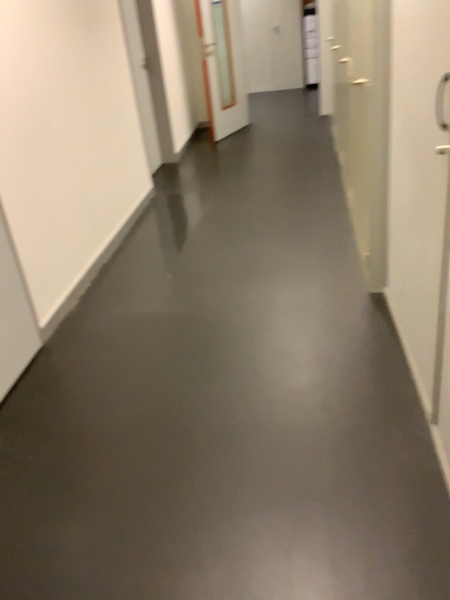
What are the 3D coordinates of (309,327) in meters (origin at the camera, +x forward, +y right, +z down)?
(2.58, 0.39, 0.13)

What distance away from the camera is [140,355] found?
8.30 feet

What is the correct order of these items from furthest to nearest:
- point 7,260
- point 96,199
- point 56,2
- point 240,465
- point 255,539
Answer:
point 96,199 > point 56,2 > point 7,260 > point 240,465 > point 255,539

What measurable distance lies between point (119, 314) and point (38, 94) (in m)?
1.23

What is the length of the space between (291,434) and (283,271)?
1.35m

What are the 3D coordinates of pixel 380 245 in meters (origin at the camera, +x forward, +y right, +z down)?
(2.39, 0.68, -0.24)

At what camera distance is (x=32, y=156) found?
2.79 metres

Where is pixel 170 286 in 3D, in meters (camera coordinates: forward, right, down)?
(3.13, -0.31, -0.08)

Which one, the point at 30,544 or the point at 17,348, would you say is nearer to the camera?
the point at 30,544

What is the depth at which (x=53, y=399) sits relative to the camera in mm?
2309

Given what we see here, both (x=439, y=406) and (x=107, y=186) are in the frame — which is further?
(x=107, y=186)

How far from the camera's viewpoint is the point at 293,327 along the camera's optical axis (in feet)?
8.51

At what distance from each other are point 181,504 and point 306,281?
5.15 feet

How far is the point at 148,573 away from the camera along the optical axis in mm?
1546

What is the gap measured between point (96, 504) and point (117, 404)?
0.51 meters

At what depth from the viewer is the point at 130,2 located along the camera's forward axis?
4569 mm

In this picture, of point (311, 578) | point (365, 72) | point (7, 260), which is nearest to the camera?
point (311, 578)

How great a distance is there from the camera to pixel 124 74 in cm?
441

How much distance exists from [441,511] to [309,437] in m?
0.49

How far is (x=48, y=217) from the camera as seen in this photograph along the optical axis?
2.96 metres

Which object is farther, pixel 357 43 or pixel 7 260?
pixel 7 260

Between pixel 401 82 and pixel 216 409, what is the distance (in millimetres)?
1340

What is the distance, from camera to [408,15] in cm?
163
